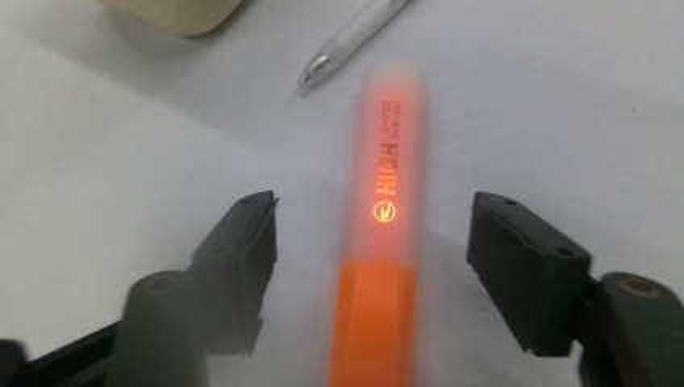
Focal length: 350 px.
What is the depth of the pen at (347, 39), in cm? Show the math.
True size ≈ 1.2 cm
Opposite edges: (339, 30), (357, 50)
Apparent size = √((357 − 339)² + (50 − 30)²) = 27 px
Distance from the camera = focal length × true size ÷ apparent size = 350 × 1.2 ÷ 27 = 15.6 cm
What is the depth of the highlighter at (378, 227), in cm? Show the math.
True size ≈ 2.4 cm
Opposite edges: (347, 226), (418, 230)
Apparent size = √((418 − 347)² + (230 − 226)²) = 71 px
Distance from the camera = focal length × true size ÷ apparent size = 350 × 2.4 ÷ 71 = 11.8 cm
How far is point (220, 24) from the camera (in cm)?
16.8
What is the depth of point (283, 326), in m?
0.120
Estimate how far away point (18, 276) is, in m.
0.133
